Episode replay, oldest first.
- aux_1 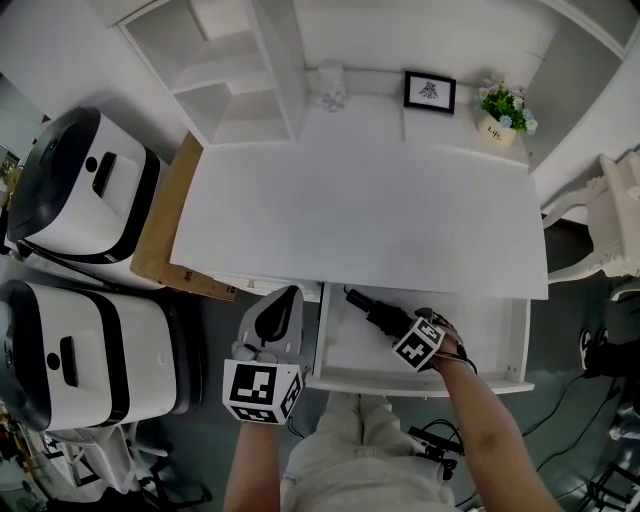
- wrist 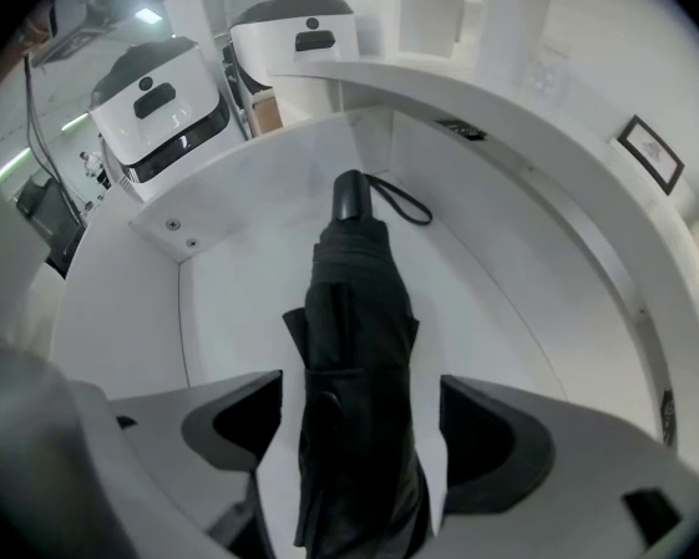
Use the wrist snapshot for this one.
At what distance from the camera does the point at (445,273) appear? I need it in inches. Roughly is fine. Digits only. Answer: 6
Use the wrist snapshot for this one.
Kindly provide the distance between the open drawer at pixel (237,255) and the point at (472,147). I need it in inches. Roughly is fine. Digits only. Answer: 9
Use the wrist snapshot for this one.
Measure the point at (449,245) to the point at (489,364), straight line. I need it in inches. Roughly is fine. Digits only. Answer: 4
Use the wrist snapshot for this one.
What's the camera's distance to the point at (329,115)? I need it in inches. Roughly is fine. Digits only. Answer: 6
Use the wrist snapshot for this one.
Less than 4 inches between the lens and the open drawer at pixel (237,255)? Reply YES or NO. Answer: NO.
